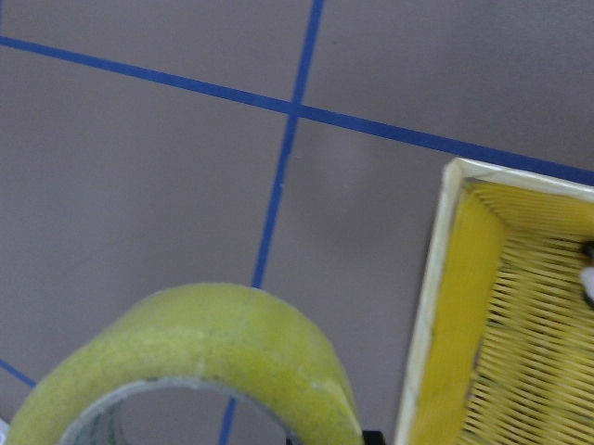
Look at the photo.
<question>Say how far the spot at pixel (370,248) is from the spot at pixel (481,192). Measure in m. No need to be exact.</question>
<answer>0.11 m</answer>
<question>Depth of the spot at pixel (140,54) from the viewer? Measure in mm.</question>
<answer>440 mm</answer>
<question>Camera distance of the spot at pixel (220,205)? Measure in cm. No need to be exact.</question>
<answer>41 cm</answer>
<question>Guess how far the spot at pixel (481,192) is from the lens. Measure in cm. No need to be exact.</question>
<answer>26 cm</answer>
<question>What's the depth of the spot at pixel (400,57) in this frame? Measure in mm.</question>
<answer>328 mm</answer>
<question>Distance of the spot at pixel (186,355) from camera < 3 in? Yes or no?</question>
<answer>no</answer>
